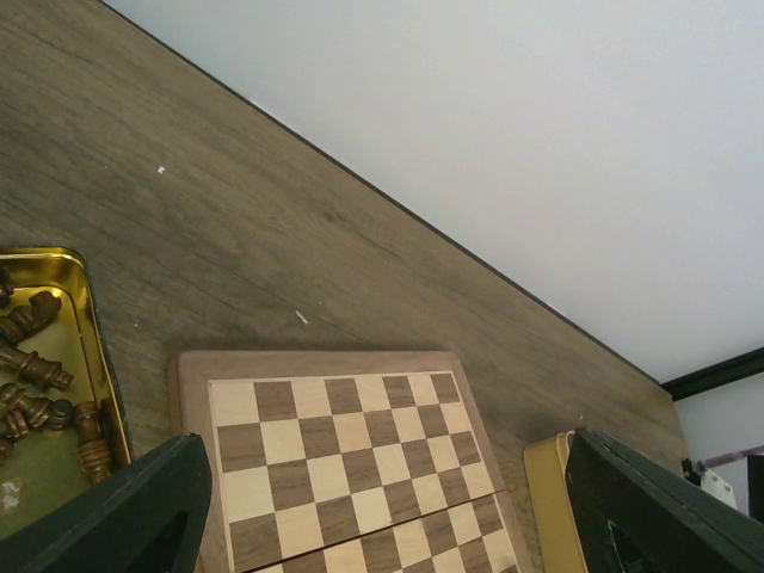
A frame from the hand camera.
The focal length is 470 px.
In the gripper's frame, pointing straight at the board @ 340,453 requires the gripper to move down.
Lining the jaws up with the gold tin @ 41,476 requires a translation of 19 cm left and 13 cm down.
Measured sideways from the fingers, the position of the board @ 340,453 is 4 cm left.
